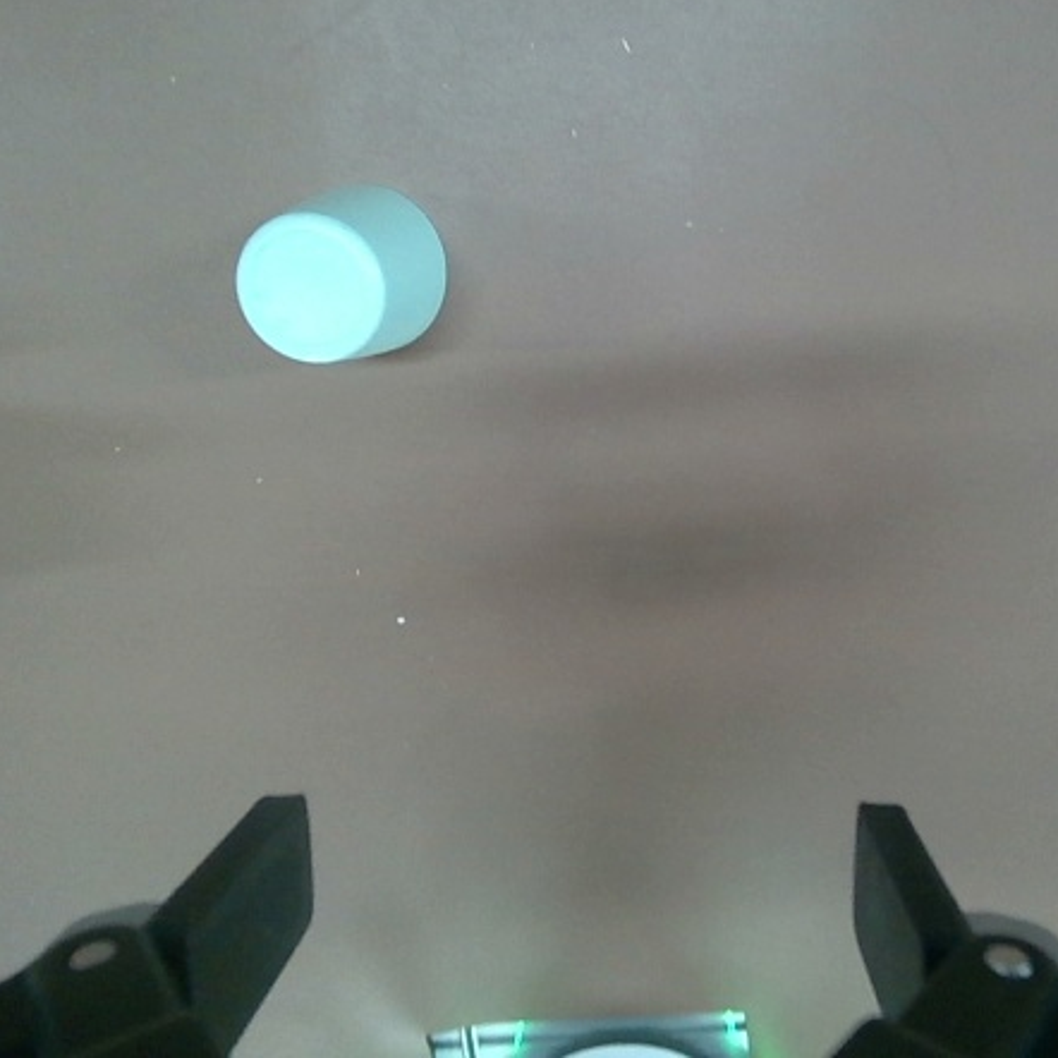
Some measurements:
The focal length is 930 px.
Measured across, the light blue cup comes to 2.4 inches.
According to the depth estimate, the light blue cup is 13.6 inches from the camera.
